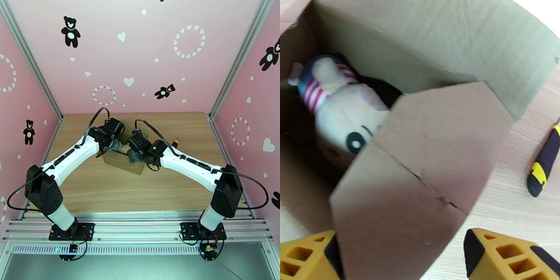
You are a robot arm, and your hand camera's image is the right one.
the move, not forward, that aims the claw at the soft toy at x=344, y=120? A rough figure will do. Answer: Left by 5 centimeters and up by 3 centimeters
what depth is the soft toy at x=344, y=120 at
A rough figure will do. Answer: Approximately 16 centimeters
